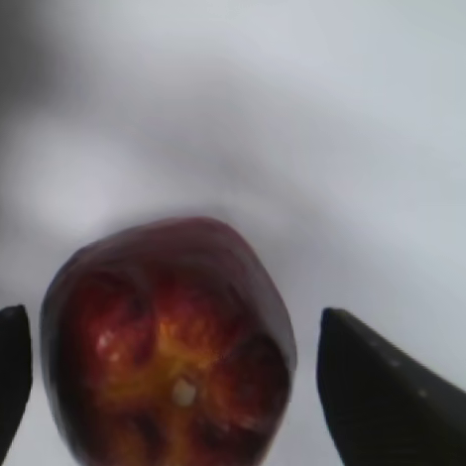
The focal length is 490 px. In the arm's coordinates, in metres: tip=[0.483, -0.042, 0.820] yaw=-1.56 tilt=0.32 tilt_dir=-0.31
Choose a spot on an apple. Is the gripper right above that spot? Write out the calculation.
Apple: at (167, 338)
Spot straight below the gripper: (174, 346)
Gap right in the picture ≈ -0.004 m
Gap up in the picture ≈ 0.009 m
Picture right, in the arm's axes = (cos(yaw), sin(yaw)) = (cos(-1.56), sin(-1.56)) = (0.011, -1.000)
Picture up, in the arm's axes = (-sin(yaw), cos(yaw)) = (1.000, 0.011)
Move = gap right × picture right + gap up × picture up = -0.004 × (0.011, -1.000) + 0.009 × (1.000, 0.011) = (0.009, 0.004) m
Goal = tip + move = (0.483, -0.042) + (0.009, 0.004) = (0.492, -0.038) m
Distance to move = √(0.009² + 0.004²) = 0.010 m
Lined up (within 0.02 m)? 0.010 < 0.02, so yes
